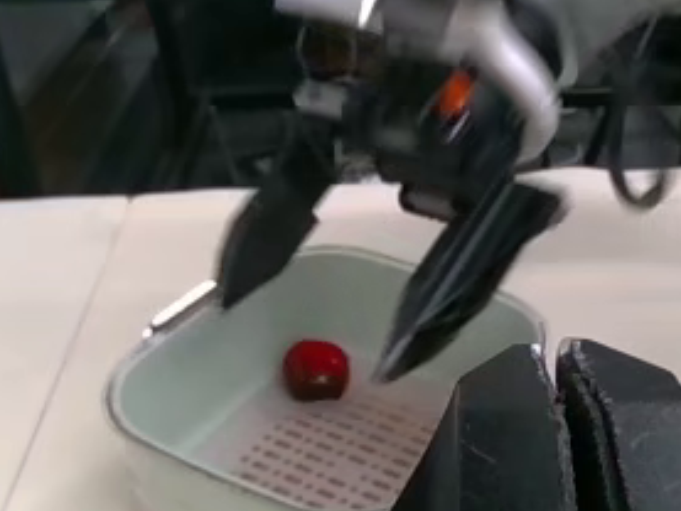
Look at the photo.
Is the surface at 202,359 or is the surface at 392,153 the farther one from the camera? Tell me briefly. Answer: The more distant is the surface at 202,359.
Can you tell me which is farther away, the surface at 146,421 or the surface at 72,394? Tell me briefly. Answer: Looks like the surface at 72,394.
distance from camera to the surface at 448,42? No need to be exact. Tell me briefly. Answer: Somewhere near 12 in.
Tell me the distance between the surface at 438,254 and the surface at 72,394. No need to be exact. Tell me briefly. Answer: approx 11 in
Give me the depth of the surface at 438,57. No need to be exact. Tell me briefly. Answer: Roughly 12 in.
How far does the surface at 438,254 lie from the point of view of this shot? No need to be exact. Tell me briefly. Answer: Maybe 12 in.
how far apart the surface at 392,153 and the surface at 202,359
No need to be exact. Tell me briefly. Answer: About 6 in apart.
